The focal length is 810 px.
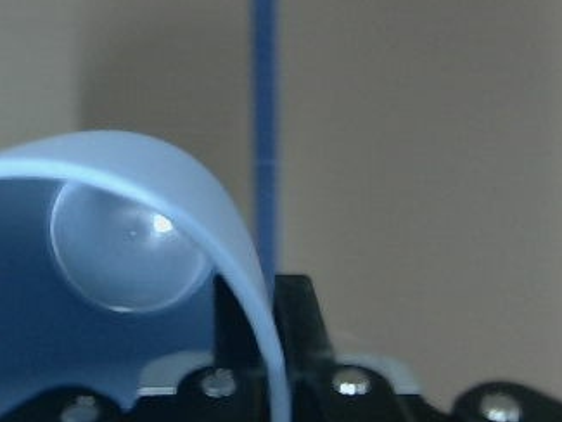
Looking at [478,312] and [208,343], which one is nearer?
[208,343]

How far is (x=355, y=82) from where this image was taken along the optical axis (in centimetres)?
30.2

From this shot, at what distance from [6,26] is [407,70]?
147mm

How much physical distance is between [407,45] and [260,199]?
0.08 metres

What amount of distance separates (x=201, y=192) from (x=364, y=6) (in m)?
0.13

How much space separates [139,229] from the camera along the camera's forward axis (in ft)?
0.80

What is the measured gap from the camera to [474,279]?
0.33m

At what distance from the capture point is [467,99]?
1.027 ft

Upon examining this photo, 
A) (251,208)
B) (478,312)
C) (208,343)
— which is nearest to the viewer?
(208,343)

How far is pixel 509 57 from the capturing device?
314 millimetres

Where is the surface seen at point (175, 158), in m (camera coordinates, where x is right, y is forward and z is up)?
(-0.033, 0.250, 0.016)

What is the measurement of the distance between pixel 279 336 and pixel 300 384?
0.58 inches

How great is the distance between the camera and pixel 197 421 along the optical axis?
108 mm

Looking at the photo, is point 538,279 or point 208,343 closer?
point 208,343

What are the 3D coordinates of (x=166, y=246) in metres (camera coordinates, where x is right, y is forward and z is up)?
(-0.035, 0.249, -0.011)

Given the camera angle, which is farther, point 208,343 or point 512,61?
point 512,61

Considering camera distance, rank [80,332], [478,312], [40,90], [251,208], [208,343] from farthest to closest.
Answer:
[478,312] > [251,208] > [40,90] > [80,332] > [208,343]

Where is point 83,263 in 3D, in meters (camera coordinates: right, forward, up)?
(-0.058, 0.238, -0.016)

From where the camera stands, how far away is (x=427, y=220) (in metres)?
0.32

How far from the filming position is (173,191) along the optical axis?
15.5 centimetres

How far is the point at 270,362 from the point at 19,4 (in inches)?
7.50

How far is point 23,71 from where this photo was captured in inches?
10.79
